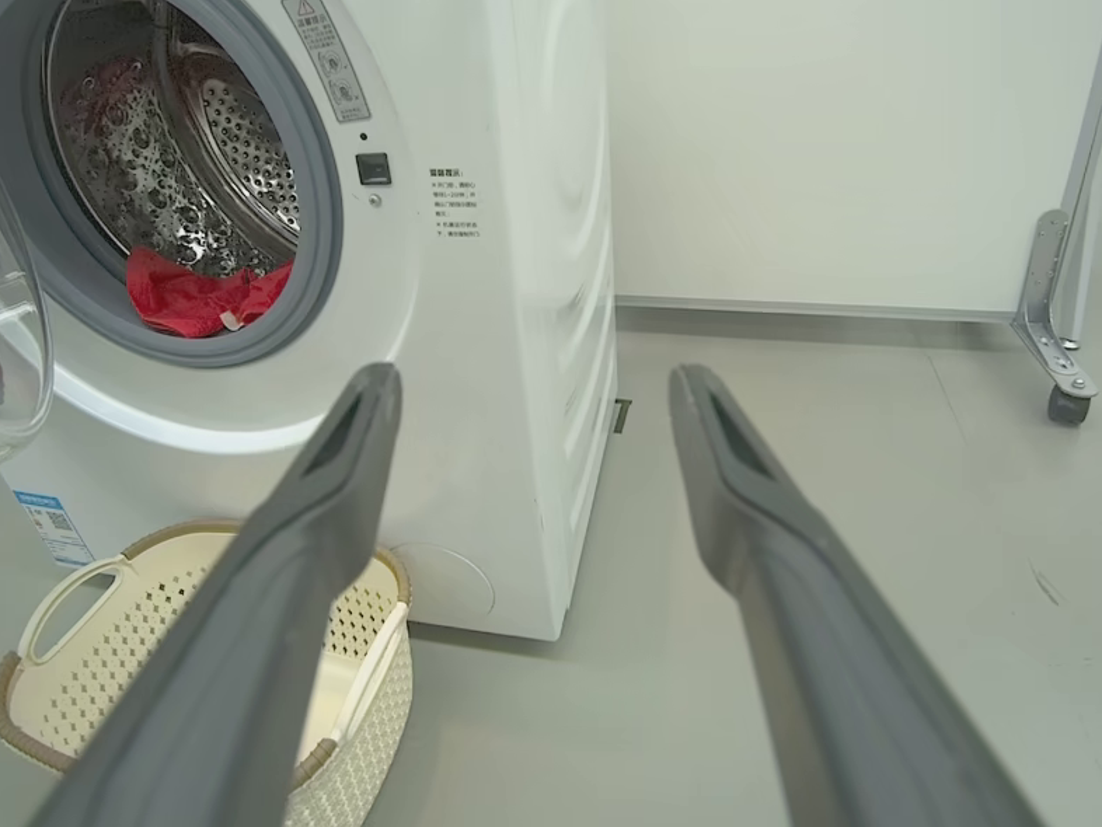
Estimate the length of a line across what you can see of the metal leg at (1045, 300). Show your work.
Actual size ≈ 24.6 cm
Edges: (1035, 234), (1064, 423)
Apparent size = √((1064 − 1035)² + (423 − 234)²) = 191 px
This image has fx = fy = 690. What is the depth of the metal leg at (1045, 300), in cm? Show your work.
Distance = focal length × actual size / apparent size = 690 × 24.6 / 191 = 88.9 cm
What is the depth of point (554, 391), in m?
0.546
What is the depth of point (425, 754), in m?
0.566
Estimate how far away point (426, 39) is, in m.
0.382
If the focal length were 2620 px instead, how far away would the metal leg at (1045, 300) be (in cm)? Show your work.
Distance = focal length × actual size / apparent size = 2620 × 24.6 / 191 = 337.4 cm
